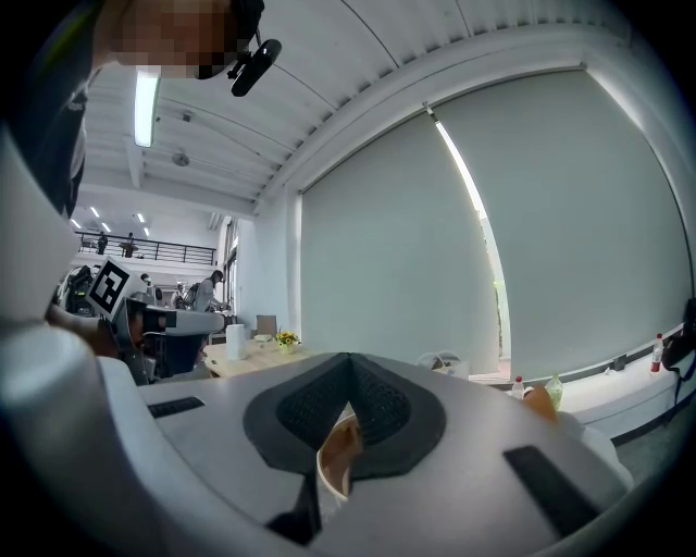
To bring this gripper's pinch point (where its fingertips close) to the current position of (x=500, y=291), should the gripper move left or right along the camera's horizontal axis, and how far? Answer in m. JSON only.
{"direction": "right", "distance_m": 0.854}

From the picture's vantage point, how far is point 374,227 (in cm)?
129.7

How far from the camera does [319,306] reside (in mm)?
1652

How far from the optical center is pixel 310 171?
5.936 feet

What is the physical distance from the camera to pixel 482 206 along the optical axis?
0.789 metres

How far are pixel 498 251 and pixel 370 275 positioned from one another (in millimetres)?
882

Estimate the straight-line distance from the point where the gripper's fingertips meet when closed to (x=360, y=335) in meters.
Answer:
1.304

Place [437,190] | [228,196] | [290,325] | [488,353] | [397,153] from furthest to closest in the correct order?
[228,196] → [290,325] → [397,153] → [437,190] → [488,353]

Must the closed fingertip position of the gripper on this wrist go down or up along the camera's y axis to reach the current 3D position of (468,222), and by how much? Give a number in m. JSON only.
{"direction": "up", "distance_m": 0.367}

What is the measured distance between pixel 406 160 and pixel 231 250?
6.426 m

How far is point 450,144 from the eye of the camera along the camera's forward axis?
35.43 inches

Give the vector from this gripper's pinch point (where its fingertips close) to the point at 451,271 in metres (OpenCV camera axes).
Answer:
(0.639, -0.064, 0.824)

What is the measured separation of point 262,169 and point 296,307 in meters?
1.989

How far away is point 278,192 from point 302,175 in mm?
530

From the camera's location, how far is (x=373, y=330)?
1.248 metres

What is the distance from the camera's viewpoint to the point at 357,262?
1387 millimetres

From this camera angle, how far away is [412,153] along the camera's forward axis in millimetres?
1103

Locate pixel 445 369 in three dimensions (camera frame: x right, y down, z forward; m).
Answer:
(0.563, 0.568, 0.816)

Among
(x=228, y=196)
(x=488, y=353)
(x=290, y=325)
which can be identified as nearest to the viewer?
(x=488, y=353)

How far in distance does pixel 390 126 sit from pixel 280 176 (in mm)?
1529

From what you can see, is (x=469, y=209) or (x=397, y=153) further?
(x=397, y=153)

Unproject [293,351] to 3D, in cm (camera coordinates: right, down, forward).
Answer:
(-43.1, 60.0, 115.2)

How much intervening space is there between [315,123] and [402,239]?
160.2 centimetres

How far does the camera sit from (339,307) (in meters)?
1.479

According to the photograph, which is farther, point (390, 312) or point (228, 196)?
point (228, 196)

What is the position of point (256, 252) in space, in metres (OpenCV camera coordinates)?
(-1.554, -0.336, 2.522)

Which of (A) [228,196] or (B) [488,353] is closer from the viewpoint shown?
(B) [488,353]
